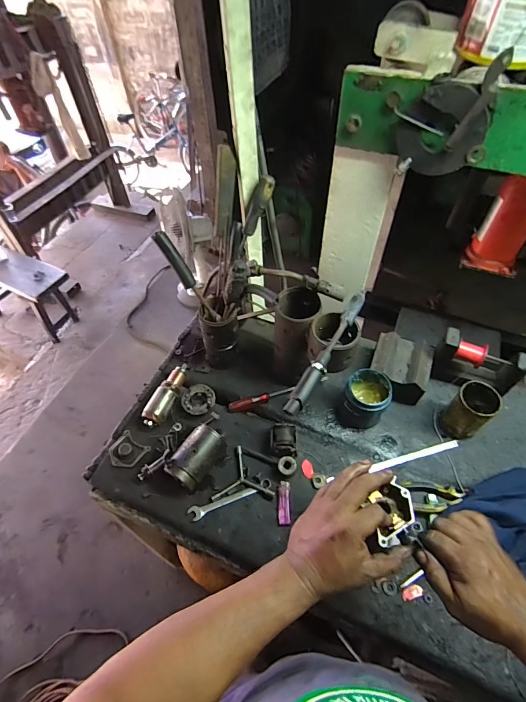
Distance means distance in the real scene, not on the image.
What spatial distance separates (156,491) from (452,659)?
56.6cm

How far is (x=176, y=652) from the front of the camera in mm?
355

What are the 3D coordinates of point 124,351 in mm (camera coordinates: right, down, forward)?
(-805, -1, 2135)

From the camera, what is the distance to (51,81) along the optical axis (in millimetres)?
2132

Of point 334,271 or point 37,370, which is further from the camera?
point 37,370

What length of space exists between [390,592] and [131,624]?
1.101 meters

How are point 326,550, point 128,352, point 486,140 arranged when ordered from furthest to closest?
point 128,352
point 486,140
point 326,550

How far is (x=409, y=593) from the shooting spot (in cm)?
61.6

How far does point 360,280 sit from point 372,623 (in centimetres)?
73.8

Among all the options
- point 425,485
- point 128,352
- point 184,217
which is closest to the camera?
point 425,485

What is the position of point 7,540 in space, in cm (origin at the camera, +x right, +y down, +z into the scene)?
(-101.3, 75.1, 144.5)

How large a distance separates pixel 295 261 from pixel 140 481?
188.6cm

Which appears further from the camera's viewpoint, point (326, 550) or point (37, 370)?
point (37, 370)

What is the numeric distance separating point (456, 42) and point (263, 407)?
763 millimetres

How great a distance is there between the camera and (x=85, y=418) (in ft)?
5.923

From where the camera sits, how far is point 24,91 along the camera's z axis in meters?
2.120

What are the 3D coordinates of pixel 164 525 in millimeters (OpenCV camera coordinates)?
(-193, 340, 712)

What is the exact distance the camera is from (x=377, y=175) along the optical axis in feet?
2.449

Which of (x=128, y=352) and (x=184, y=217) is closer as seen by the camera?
(x=184, y=217)

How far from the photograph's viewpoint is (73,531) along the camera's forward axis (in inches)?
58.78

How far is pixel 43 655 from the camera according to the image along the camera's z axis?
3.888 feet

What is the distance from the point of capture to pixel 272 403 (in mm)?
836

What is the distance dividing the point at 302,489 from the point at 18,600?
1302 mm
